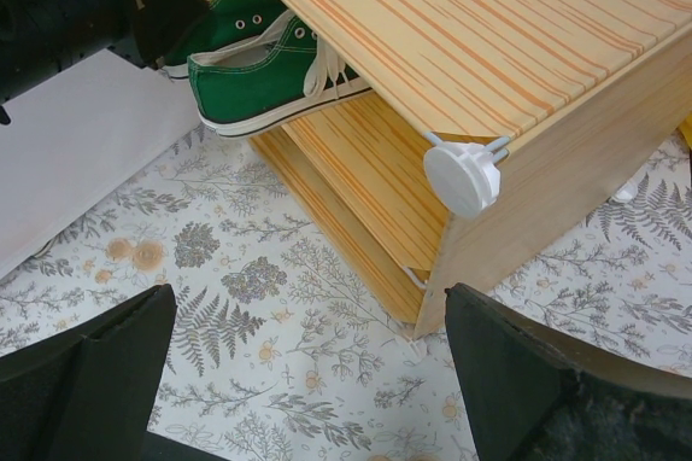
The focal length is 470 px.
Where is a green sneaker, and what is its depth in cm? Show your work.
Location: (259, 83)
Edges: (260, 36), (291, 119)
Size in pixels = √((291 − 260)² + (119 − 36)²) = 89 px
Actual size ≈ 7.6 cm
Distance from the camera = focal length × actual size ÷ size in pixels = 470 × 7.6 ÷ 89 = 40.1 cm
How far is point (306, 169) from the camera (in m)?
0.584
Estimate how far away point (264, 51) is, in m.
0.415
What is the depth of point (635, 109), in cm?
28.3
